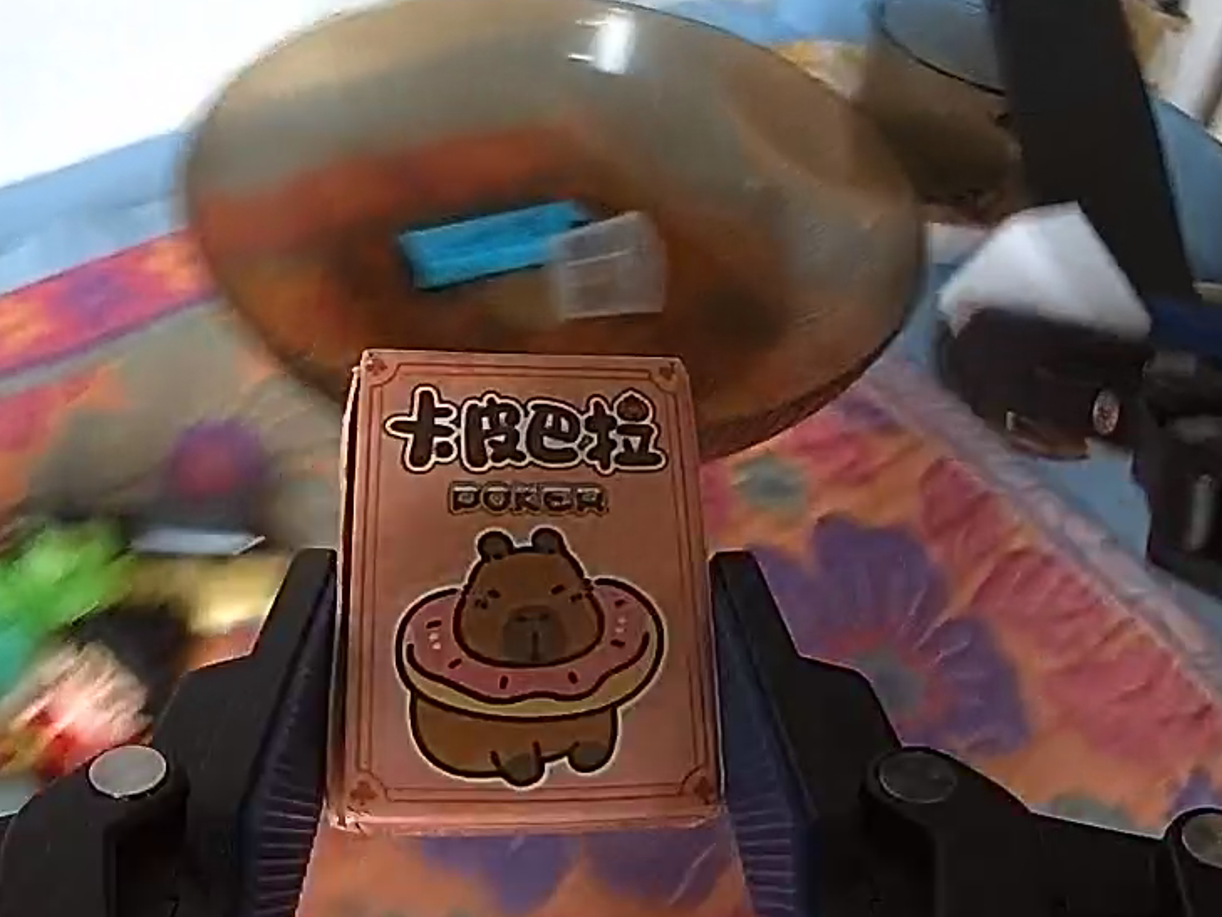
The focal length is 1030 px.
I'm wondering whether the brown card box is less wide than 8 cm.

Yes.

